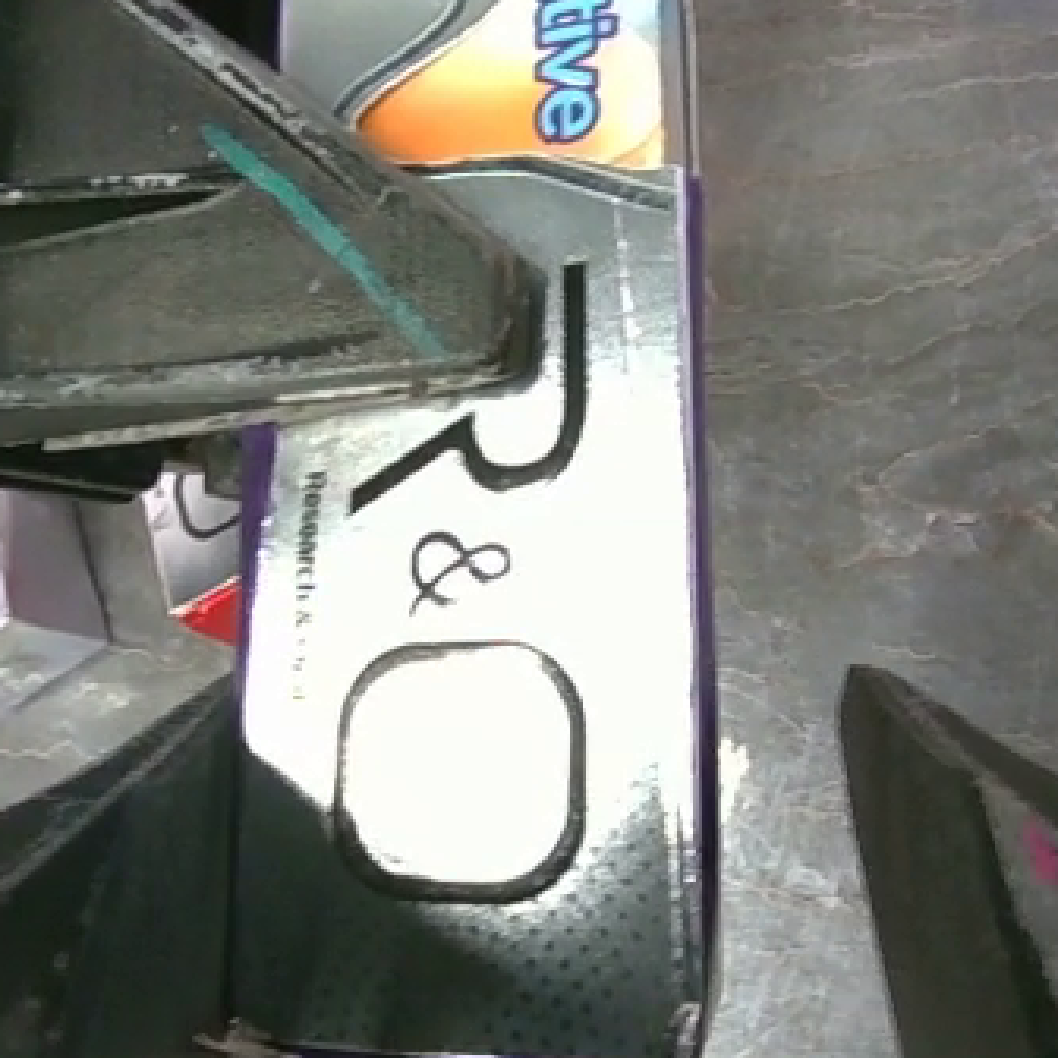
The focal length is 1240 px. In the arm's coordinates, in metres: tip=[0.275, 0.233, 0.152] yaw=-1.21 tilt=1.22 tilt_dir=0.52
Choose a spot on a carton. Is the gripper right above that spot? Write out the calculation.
Carton: at (473, 933)
Going straight down, the gripper lands at: (561, 700)
Error right in the image: about 0.006 m, ignoring height (the point only appears left of the landing spot because of the viewpoint)
Error up in the image: about -0.028 m
Image right, in the arm's axes = (cos(yaw), sin(yaw)) = (cos(-1.21), sin(-1.21)) = (0.353, -0.936)
Image up, in the arm's axes = (-sin(yaw), cos(yaw)) = (0.936, 0.353)
Move = error right * image right + error up * image up = 0.006 * (0.353, -0.936) + (-0.028) * (0.936, 0.353) = (-0.024, -0.015) m
New position = tip + move = (0.275, 0.233) + (-0.024, -0.015) = (0.251, 0.218) m
Distance to move = sqrt((-0.024)^2 + (-0.015)^2) = 0.028 m
Lined up (within 0.02 m)? 0.028 >= 0.02, so no
